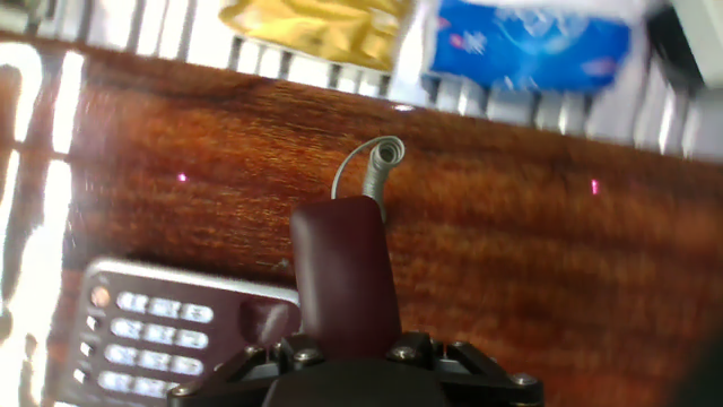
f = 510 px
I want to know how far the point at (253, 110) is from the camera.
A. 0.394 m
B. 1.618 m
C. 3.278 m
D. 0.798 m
A. 0.394 m

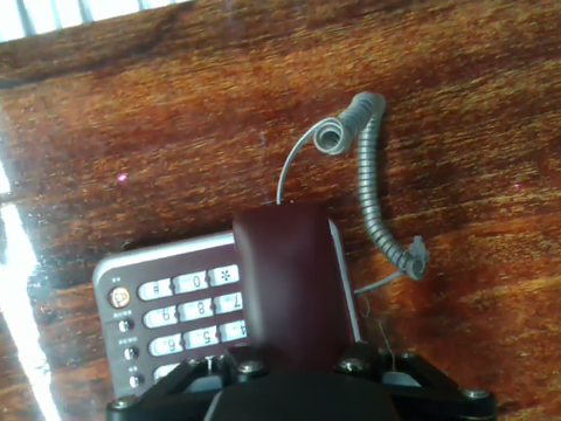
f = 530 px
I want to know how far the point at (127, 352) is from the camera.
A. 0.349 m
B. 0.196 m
A. 0.349 m

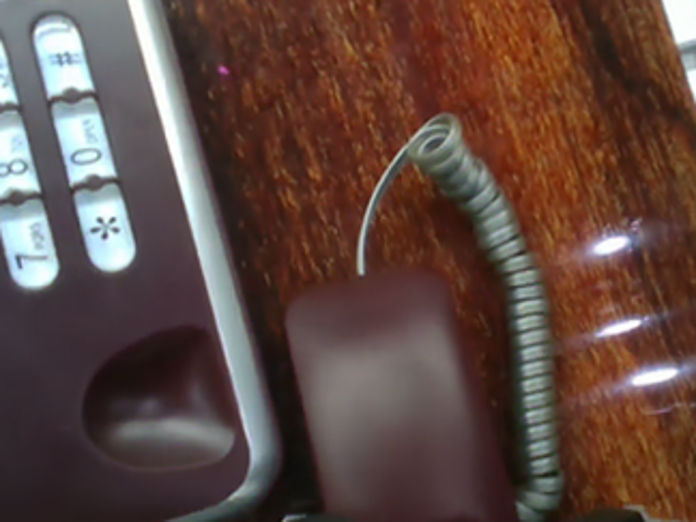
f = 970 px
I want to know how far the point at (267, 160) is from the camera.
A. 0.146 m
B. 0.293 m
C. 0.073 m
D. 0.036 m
B. 0.293 m

